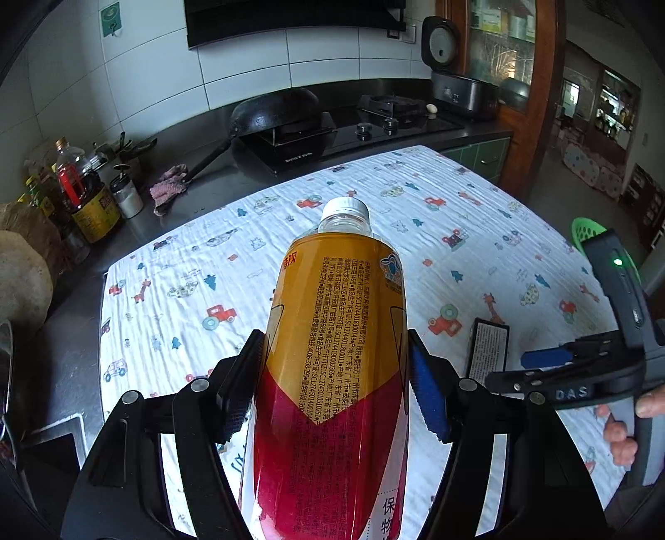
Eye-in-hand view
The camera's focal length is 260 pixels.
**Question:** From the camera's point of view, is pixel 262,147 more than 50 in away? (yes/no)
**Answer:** no

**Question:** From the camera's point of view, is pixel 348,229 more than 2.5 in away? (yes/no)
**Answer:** yes

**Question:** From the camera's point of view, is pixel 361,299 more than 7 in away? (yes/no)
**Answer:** no

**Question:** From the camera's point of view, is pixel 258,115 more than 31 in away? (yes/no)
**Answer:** no

